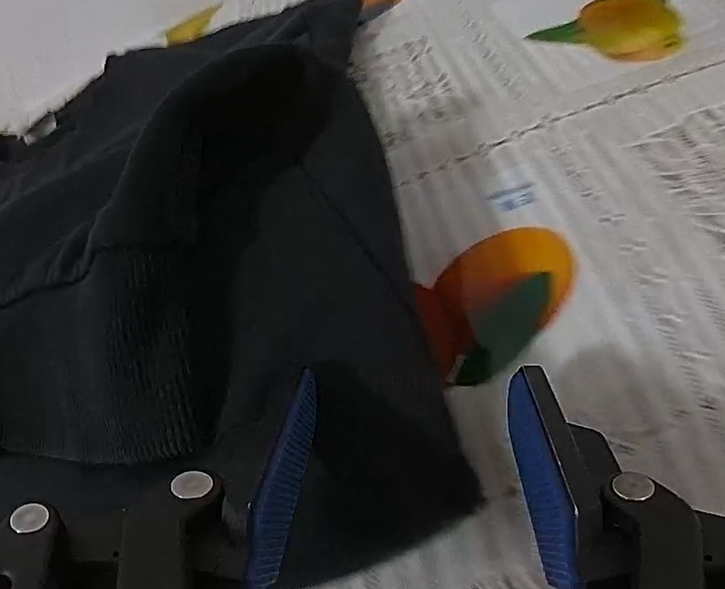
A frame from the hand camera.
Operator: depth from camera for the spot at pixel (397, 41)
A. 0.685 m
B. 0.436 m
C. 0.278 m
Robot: C
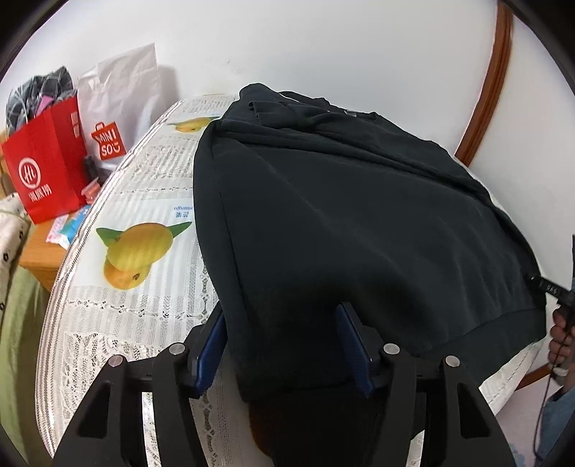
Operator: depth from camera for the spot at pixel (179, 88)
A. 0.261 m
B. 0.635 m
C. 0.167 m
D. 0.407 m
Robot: D
